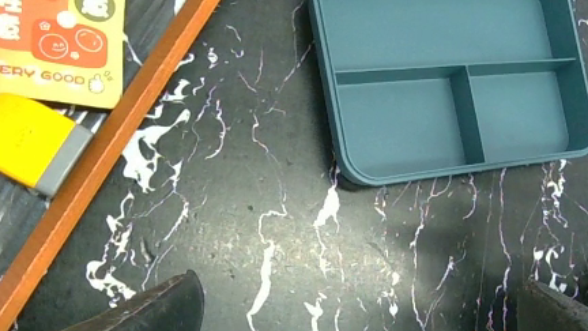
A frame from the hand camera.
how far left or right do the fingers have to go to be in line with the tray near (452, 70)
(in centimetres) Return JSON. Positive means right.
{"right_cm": 6.5}

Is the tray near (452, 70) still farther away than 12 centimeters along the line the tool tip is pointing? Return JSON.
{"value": true}

